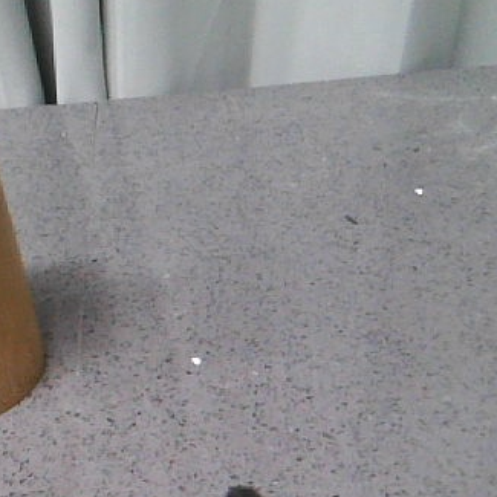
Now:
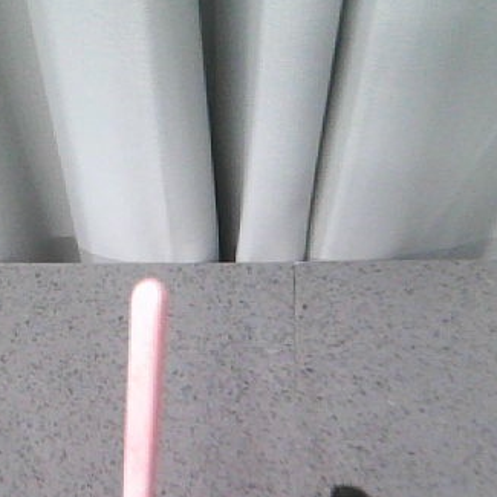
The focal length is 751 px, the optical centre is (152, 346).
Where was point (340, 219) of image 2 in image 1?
[124, 56]
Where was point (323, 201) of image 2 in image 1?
[111, 43]
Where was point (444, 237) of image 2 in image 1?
[208, 82]
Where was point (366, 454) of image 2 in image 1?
[140, 187]
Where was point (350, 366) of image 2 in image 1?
[133, 146]
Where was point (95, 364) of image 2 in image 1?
out of view
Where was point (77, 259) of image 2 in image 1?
out of view
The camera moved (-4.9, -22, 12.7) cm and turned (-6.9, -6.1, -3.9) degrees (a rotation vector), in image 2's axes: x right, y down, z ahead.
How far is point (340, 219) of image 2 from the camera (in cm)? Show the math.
Match in image 1: (124, 56)
Lens distortion: small
Corrected for the turn = (124, 56) rotated by (6.9, 6.1, 3.9) degrees = (229, -53)
Disparity in y = -53 − 219 = -272 px
Pixels from centre = -53 − 346 = -399 px
Depth = (focal length × move down − pixels from centre × move ahead) ÷ disparity = (751 × (-22) − (-399) × 12.7) ÷ (-272) = (-16522 − (-5067.3)) ÷ (-272) = -11454.7 ÷ (-272) = 42.1 cm
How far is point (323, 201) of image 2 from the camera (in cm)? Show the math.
Match in image 1: (111, 43)
Lens distortion: small
Corrected for the turn = (111, 43) rotated by (6.9, 6.1, 3.9) degrees = (216, -68)
Disparity in y = -68 − 201 = -269 px
Pixels from centre = -68 − 346 = -414 px
Depth = (focal length × move down − pixels from centre × move ahead) ÷ disparity = (751 × (-22) − (-414) × 12.7) ÷ (-269) = (-16522 − (-5257.8)) ÷ (-269) = -11264.2 ÷ (-269) = 41.9 cm
